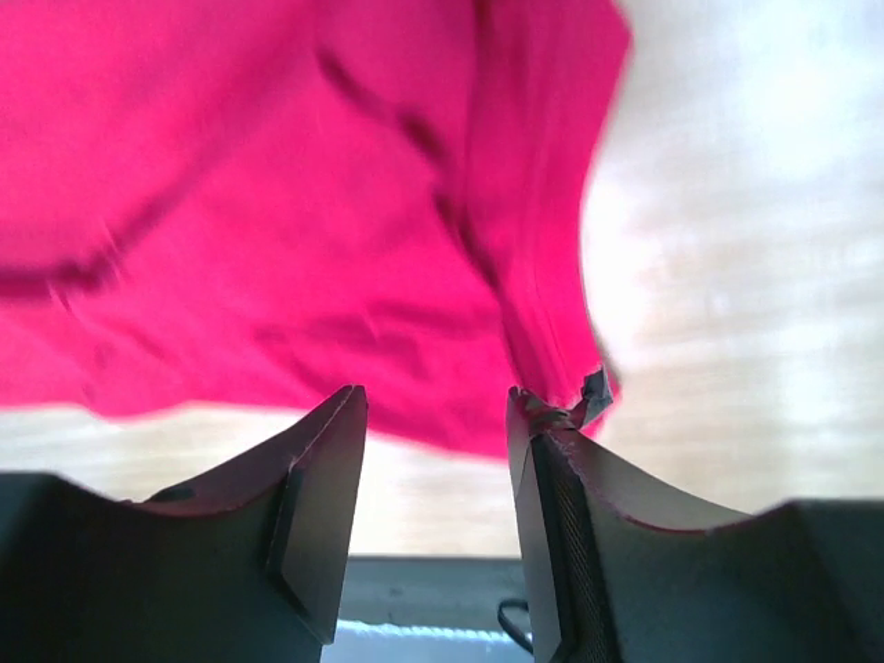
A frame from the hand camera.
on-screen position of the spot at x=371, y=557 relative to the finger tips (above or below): Below
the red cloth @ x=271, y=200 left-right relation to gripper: Left
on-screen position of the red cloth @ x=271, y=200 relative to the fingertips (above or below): Above
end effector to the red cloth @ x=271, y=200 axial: 9.0 cm
